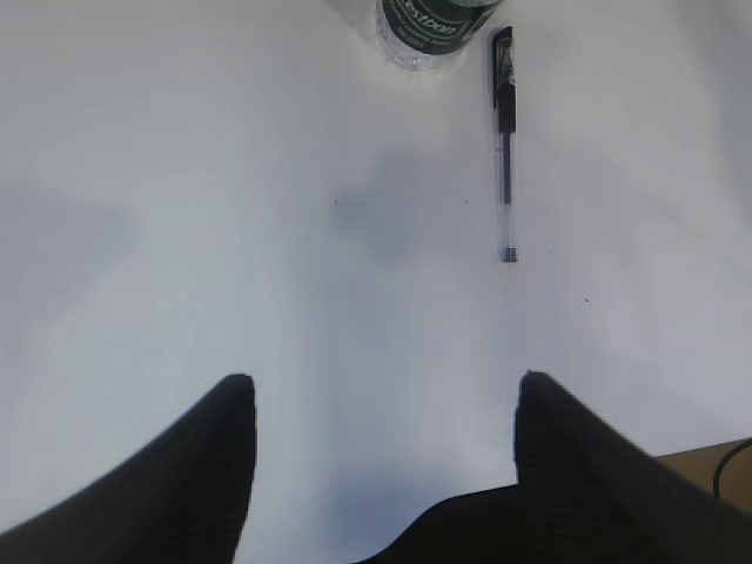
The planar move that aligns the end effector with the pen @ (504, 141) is 8 cm right and 1 cm up.
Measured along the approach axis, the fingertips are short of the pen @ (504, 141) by 27 cm.
